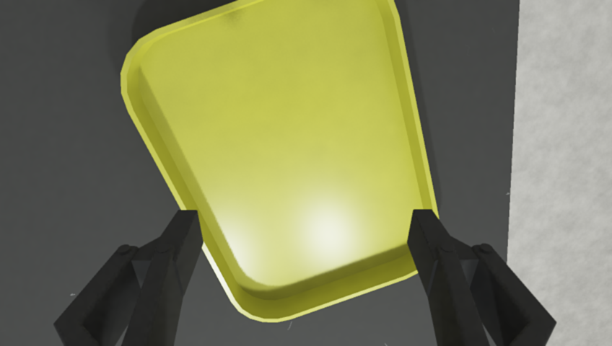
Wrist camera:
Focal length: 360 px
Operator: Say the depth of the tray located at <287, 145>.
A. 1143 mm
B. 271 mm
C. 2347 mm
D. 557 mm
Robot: B
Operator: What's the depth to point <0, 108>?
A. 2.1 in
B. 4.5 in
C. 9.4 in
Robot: C
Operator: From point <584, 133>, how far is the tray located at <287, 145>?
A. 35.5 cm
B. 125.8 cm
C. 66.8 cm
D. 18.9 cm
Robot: B
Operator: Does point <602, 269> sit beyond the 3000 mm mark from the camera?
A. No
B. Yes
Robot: A
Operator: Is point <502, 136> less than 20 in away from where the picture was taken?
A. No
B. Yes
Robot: B
